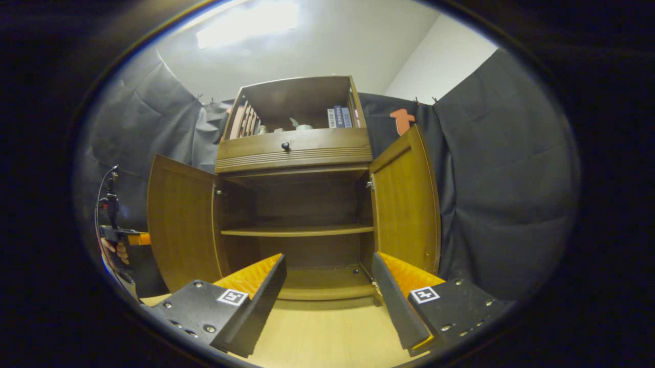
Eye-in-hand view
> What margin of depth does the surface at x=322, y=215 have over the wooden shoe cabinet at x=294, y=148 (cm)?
30.7 centimeters
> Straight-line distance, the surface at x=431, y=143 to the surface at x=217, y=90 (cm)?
259.9 centimeters
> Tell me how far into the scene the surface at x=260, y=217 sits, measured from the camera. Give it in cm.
75.2 centimeters
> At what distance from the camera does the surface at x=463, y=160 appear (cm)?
74.6 centimeters
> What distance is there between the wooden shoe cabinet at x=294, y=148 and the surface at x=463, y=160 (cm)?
98.0 centimeters
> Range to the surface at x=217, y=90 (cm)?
148.2 centimeters
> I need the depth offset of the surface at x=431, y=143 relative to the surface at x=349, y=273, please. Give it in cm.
24.4 centimeters
